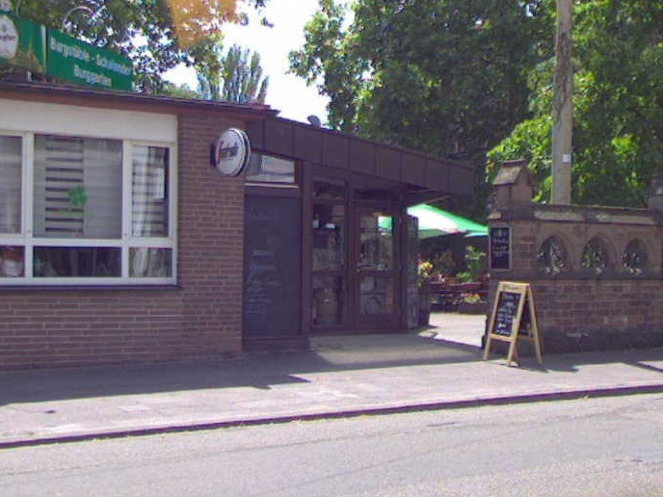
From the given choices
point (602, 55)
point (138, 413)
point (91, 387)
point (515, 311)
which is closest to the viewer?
point (138, 413)

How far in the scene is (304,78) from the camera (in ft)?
161

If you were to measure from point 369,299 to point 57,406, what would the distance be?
29.5 ft

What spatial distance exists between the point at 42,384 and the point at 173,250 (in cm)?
316

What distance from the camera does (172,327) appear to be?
12.7 meters

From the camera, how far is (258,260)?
45.6 ft

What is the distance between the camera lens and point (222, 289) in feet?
43.0

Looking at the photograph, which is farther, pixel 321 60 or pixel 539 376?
pixel 321 60

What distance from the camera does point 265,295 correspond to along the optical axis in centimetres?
1391

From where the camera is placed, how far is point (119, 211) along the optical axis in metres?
12.5

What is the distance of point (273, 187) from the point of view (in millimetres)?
13918

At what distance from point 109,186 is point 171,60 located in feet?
59.7

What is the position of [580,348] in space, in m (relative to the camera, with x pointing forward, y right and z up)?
(14.90, 3.82, -1.47)

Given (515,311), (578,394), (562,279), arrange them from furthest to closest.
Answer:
1. (562,279)
2. (515,311)
3. (578,394)

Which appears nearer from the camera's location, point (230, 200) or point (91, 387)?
point (91, 387)

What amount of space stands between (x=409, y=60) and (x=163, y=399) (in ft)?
104

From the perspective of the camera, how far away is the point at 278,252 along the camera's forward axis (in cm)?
1404

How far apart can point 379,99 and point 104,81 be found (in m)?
29.7

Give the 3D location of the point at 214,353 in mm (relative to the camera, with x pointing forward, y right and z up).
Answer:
(12567, -1581, -1344)

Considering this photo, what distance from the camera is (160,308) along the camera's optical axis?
12.6m

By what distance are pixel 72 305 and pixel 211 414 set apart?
150 inches

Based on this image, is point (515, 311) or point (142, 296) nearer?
point (142, 296)

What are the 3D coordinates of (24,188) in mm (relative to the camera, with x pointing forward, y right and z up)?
(11828, -3902, 737)
